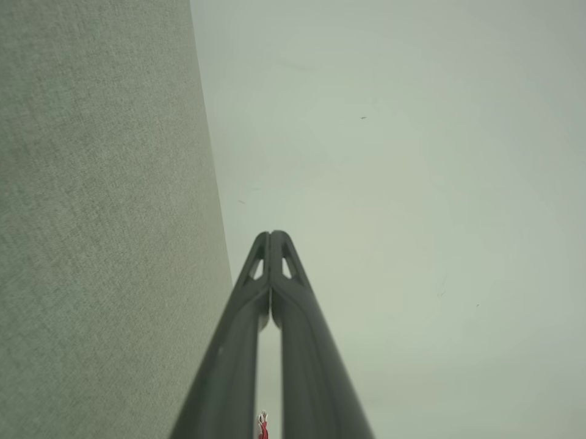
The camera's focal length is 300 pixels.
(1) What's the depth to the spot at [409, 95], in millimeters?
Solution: about 478 mm
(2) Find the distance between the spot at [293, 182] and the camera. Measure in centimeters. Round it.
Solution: about 52 cm
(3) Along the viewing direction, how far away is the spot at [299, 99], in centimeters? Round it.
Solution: about 47 cm
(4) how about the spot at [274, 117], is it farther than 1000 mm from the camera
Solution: no
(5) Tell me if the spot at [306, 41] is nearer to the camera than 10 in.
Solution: no
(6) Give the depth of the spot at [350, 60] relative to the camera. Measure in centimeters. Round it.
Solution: about 45 cm
